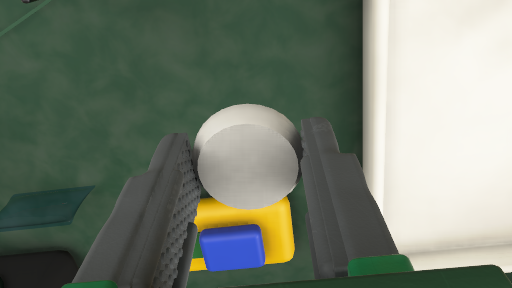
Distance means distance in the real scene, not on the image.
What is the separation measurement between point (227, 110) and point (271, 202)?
0.04 m

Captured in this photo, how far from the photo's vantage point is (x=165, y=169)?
125mm

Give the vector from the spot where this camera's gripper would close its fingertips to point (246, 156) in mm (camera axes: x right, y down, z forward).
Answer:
(-1, 0, -12)

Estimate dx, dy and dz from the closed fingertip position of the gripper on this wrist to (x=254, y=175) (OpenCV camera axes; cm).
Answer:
(0.2, 0.7, -0.8)

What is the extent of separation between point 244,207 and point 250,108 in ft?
0.13

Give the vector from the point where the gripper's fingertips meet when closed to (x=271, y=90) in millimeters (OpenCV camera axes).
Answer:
(23, -75, 352)

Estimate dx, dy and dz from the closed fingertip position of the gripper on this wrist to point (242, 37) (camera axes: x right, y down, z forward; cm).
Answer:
(-1.4, -13.6, 31.9)

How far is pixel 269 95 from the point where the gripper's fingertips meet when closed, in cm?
36.2

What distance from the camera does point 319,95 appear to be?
50.8cm

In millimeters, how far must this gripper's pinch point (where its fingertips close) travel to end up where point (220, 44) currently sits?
350

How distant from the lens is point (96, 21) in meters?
0.46

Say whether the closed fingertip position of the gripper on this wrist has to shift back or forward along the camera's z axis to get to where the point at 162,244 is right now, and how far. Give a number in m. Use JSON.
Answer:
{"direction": "back", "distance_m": 0.056}

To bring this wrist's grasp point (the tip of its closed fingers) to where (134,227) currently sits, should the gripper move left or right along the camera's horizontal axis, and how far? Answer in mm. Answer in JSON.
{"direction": "left", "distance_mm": 28}

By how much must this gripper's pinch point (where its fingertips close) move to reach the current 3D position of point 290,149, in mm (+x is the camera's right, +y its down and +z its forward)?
(16, -3, -13)

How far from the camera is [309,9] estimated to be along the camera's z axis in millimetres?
456

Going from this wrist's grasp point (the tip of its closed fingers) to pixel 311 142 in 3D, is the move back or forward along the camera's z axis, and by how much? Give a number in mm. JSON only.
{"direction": "back", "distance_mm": 26}

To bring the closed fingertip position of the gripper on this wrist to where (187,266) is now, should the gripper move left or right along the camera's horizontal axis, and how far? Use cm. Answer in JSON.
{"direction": "left", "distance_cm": 1.8}

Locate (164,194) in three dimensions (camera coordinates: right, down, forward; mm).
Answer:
(-27, 15, 113)

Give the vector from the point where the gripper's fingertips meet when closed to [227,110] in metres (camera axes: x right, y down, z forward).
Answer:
(-0.008, -0.017, -0.011)

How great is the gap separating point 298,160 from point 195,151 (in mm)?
39
